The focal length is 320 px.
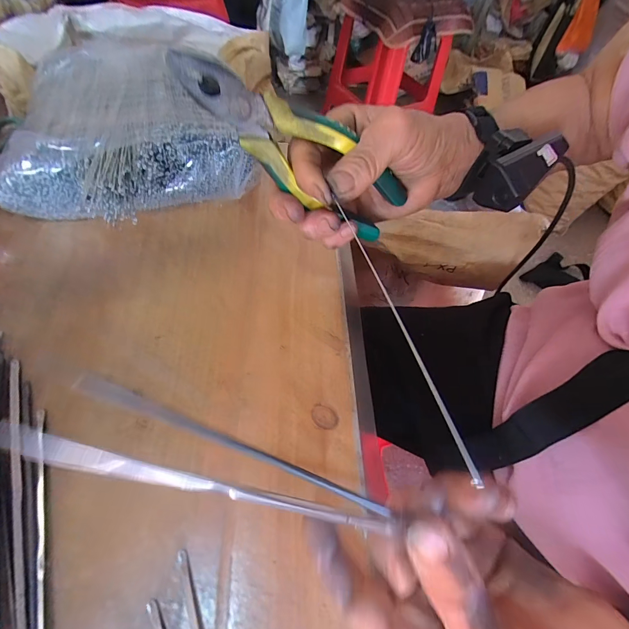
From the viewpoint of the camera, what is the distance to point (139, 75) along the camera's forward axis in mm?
324

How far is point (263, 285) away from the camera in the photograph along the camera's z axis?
0.297 m

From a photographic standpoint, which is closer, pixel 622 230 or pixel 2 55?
pixel 622 230

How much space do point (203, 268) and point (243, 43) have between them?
1.083ft

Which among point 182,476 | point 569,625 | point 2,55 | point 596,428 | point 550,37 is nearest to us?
point 569,625

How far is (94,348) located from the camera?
25.1cm

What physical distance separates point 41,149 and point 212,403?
24.0 centimetres

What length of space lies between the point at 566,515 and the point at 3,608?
0.370 metres

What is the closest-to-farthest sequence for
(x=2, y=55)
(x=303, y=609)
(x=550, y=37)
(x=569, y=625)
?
(x=569, y=625) < (x=303, y=609) < (x=2, y=55) < (x=550, y=37)

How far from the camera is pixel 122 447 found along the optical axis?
217mm

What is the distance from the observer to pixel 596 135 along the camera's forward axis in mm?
293

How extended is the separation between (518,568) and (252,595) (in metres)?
0.140

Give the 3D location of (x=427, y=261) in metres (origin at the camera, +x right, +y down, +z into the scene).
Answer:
(0.156, -0.074, 0.447)

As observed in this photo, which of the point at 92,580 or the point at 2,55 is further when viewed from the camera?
the point at 2,55

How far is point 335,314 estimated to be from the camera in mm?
285

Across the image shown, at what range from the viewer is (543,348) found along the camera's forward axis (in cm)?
28.7

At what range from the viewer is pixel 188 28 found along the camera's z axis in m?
0.434

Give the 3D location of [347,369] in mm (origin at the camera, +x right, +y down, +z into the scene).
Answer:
(26, 44, 260)

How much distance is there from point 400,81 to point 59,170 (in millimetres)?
1813

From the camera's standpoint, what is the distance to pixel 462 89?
1646 mm

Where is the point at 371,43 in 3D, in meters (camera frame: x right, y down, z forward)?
(0.310, -1.474, 1.765)

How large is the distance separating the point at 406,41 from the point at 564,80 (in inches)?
48.72
